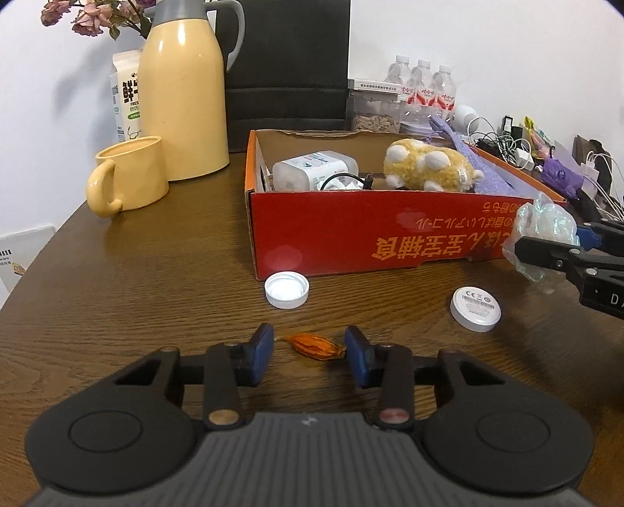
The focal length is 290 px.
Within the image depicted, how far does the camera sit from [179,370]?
0.09 metres

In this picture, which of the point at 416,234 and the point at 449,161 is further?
the point at 449,161

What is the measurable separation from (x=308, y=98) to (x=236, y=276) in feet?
1.39

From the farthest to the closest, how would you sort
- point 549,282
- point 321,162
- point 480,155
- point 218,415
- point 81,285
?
point 480,155, point 321,162, point 81,285, point 549,282, point 218,415

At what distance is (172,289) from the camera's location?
20.5 centimetres

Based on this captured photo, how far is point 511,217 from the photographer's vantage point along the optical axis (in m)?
0.22

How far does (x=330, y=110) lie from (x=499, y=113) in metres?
0.58

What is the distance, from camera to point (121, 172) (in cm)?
28.6

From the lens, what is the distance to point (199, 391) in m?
0.14

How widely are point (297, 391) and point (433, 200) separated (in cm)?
15.4

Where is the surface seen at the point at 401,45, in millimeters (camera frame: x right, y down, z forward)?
(222, -522, 537)

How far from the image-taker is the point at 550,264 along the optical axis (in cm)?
13.9

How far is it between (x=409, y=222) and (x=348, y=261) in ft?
0.17

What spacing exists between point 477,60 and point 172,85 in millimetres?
768

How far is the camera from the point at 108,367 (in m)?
0.14

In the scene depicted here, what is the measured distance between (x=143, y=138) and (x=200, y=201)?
147 millimetres

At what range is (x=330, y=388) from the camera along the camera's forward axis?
145 mm

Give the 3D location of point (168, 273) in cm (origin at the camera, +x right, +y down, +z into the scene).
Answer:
(-11.7, 1.1, 22.0)

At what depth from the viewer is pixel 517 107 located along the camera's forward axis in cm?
65.7

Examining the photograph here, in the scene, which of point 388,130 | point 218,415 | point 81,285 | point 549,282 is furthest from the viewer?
point 388,130

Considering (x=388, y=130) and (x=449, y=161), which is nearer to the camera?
(x=449, y=161)

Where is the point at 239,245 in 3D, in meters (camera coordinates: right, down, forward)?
(-0.063, -0.014, 0.255)
